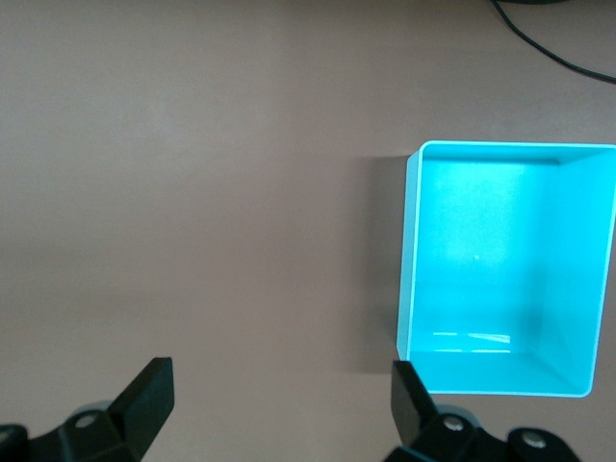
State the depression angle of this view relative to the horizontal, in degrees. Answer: about 82 deg
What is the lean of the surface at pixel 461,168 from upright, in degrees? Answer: about 89 deg
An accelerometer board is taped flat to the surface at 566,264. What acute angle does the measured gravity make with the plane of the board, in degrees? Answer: about 0 deg
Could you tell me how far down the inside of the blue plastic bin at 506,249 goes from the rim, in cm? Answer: about 11 centimetres
